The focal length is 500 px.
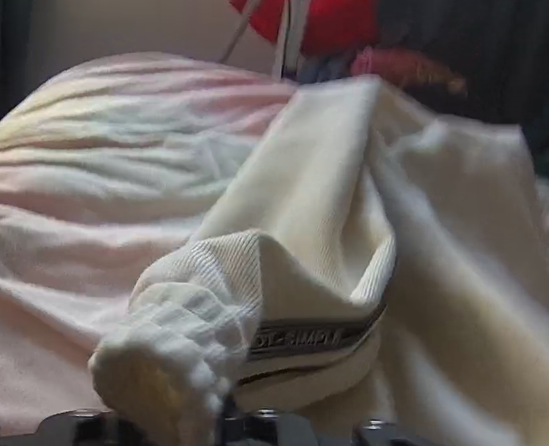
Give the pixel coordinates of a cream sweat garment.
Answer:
(338,209)

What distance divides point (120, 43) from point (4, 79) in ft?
1.64

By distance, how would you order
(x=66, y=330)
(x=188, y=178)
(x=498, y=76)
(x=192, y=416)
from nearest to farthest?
(x=192, y=416), (x=66, y=330), (x=188, y=178), (x=498, y=76)

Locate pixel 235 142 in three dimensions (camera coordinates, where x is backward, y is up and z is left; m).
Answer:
(-0.491, 0.080, 0.037)

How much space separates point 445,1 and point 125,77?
135.4 centimetres

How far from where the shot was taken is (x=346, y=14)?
133.6 cm

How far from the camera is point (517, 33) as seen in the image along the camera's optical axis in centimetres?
158.2

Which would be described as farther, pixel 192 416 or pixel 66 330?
pixel 66 330

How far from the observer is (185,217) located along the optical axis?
0.36 meters

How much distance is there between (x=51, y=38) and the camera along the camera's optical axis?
1.75 meters

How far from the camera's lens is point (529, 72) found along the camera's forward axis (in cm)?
161.6

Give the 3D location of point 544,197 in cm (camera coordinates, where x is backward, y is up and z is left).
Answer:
(-68.2, 4.8, -41.4)

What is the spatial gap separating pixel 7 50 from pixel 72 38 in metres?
0.27

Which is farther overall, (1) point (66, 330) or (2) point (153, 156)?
(2) point (153, 156)

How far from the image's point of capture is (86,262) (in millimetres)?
268

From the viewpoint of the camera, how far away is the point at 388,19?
156.6 centimetres

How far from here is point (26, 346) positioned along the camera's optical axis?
20.4 cm

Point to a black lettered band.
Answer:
[312,335]

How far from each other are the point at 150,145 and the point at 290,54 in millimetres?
1044
